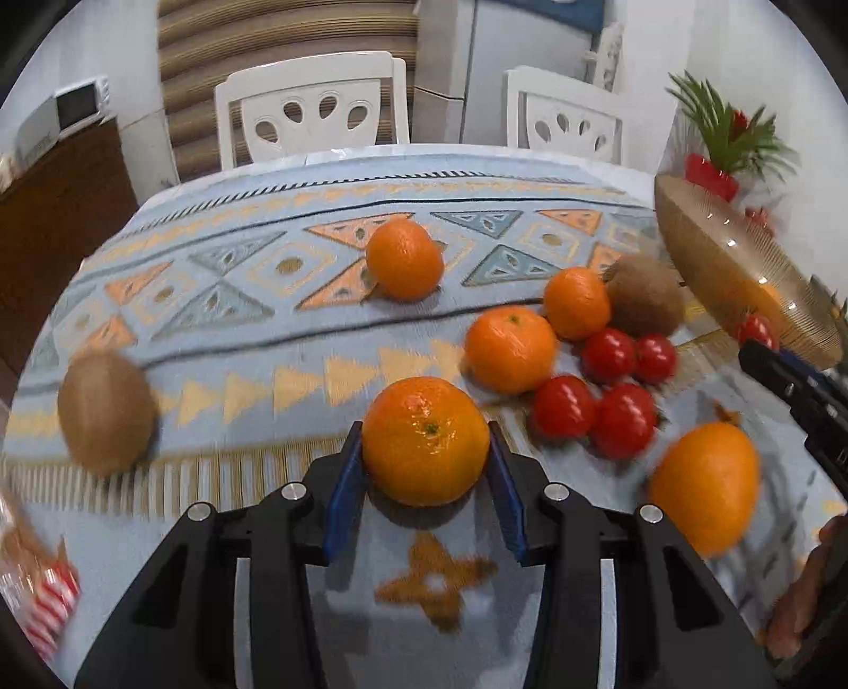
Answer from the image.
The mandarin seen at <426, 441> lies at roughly 9 centimeters from the camera.
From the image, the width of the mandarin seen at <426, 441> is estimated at 4 centimeters.
